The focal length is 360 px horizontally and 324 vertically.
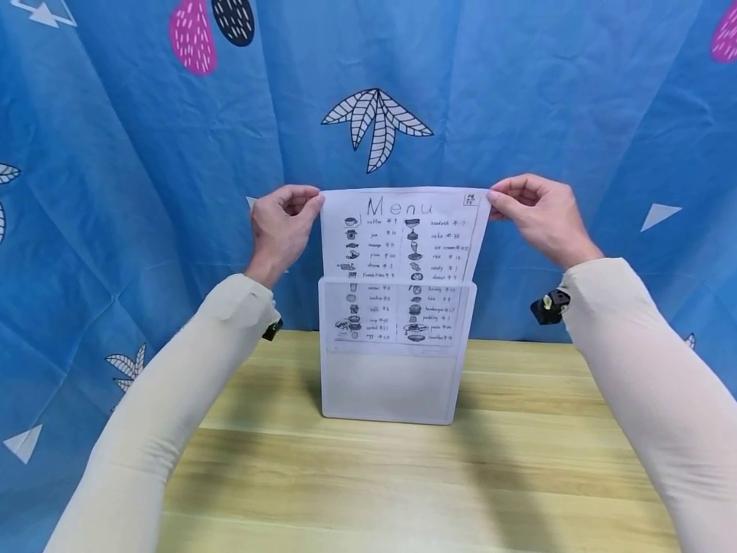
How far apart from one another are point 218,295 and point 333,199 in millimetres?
190

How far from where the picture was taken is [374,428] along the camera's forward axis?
2.096 feet

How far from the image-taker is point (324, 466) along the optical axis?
583mm

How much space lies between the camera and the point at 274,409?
0.65m

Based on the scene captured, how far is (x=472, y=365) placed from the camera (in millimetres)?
786

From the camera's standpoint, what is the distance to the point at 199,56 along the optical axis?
1.468 feet

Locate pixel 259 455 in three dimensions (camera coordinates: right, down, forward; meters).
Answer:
(-0.182, 0.330, 0.590)

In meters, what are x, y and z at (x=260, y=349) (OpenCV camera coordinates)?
(-0.235, 0.177, 0.772)

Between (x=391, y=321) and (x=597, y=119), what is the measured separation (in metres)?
0.40

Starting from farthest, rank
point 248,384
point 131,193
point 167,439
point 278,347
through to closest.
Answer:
point 278,347 > point 248,384 > point 131,193 > point 167,439

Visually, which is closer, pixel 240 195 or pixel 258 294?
pixel 258 294

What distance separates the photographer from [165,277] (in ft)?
2.31

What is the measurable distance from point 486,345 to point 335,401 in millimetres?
381

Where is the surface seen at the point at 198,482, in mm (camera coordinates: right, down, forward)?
(-268, 362, 550)

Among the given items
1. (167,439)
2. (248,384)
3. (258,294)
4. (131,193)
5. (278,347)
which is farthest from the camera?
(278,347)

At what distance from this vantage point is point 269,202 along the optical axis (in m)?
0.38

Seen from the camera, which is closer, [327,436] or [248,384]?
[327,436]

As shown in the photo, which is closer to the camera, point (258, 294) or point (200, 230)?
point (258, 294)

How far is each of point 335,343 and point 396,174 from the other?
0.31m

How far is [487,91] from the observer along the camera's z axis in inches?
18.36

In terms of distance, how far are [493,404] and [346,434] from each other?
28.3 cm

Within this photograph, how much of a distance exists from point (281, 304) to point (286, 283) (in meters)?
0.07

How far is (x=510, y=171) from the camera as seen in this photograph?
53.9 centimetres
